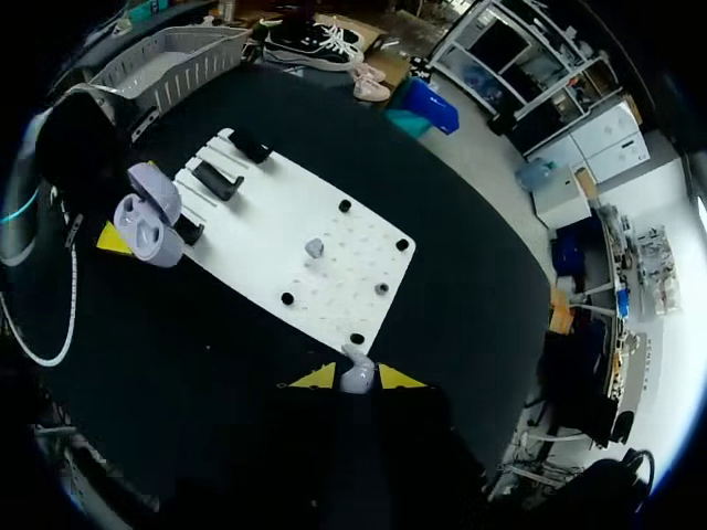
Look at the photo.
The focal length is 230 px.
depth from camera for the spot at pixel x=250, y=295
[meters] Number only.
=> 0.210
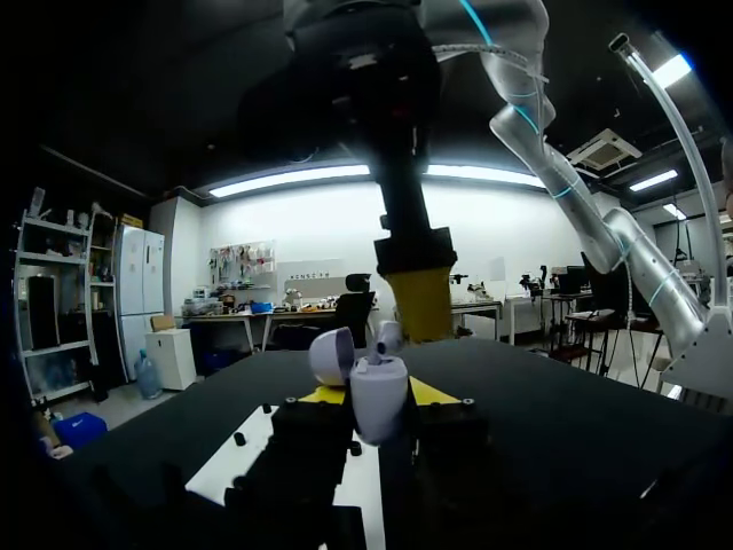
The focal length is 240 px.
depth from camera for the spot at pixel x=218, y=301
[meters] Number only.
=> 2.667
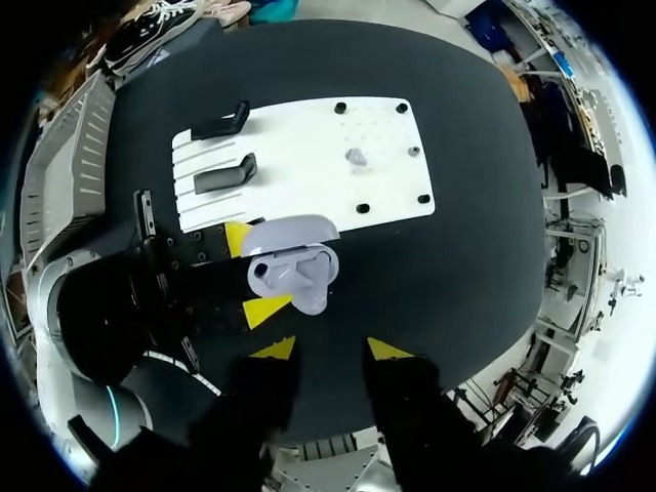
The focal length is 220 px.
depth from camera for the spot at pixel x=351, y=360
[meters] Number only.
=> 0.268
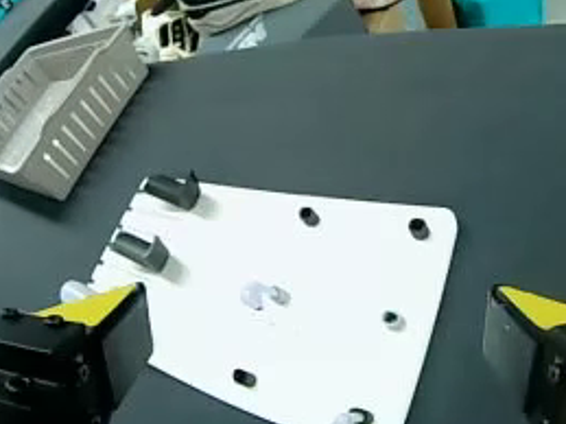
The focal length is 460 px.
depth from camera for the white board at pixel x=333, y=272
[meters] Number only.
=> 0.298
